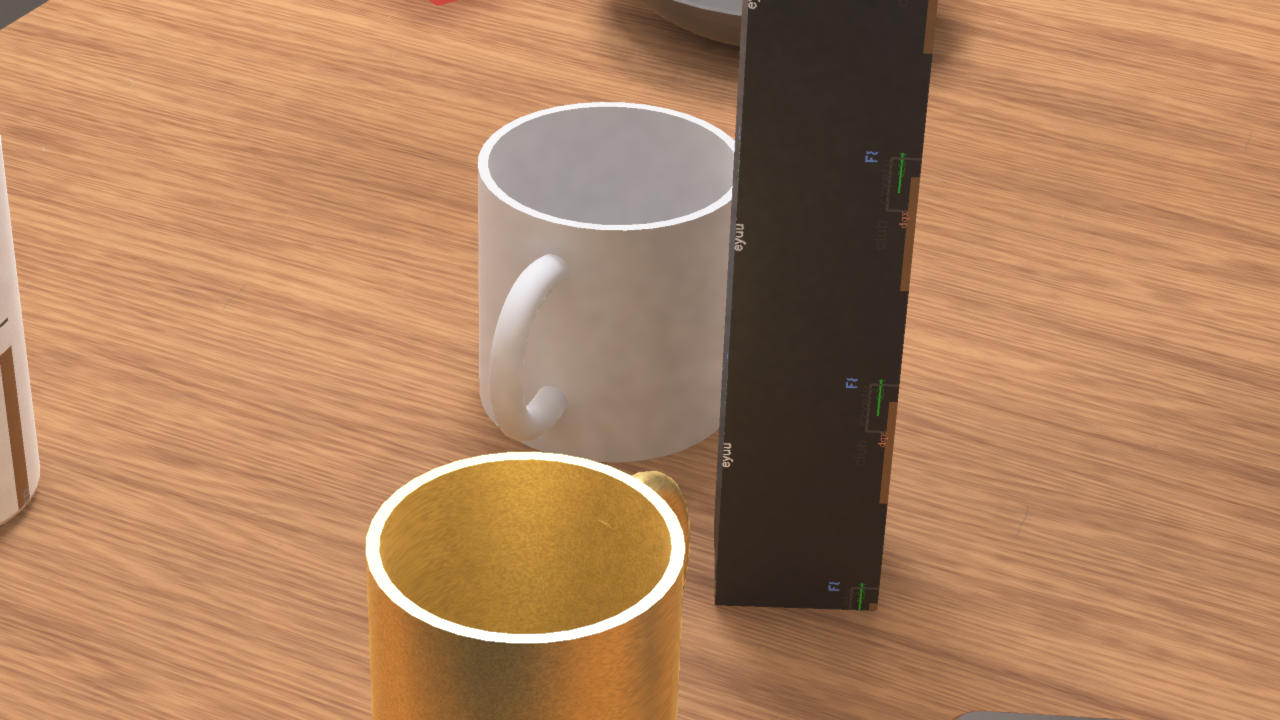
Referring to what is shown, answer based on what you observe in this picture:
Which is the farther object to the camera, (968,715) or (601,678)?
(968,715)

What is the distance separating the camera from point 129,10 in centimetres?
105.4

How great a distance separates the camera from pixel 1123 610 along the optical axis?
73.3 cm

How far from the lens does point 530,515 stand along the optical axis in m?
0.630

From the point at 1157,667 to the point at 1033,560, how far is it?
2.21 inches

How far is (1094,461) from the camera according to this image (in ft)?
2.612

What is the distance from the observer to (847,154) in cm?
64.9

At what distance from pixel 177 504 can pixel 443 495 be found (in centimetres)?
17.2

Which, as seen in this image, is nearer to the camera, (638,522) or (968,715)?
(638,522)

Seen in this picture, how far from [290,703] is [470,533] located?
0.094 metres

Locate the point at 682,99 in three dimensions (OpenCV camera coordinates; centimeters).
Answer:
(1.7, -10.2, 100.0)

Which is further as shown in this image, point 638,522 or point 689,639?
point 689,639

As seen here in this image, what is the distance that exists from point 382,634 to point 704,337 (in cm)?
22.1

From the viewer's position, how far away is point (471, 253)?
89.4 cm

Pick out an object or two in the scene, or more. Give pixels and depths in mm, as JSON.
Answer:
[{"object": "mug", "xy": [604, 285], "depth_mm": 754}]

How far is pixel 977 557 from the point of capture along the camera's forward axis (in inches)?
29.61

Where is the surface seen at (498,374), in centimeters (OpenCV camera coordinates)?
(-4.1, 0.4, 73.5)

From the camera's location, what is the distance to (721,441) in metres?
0.718
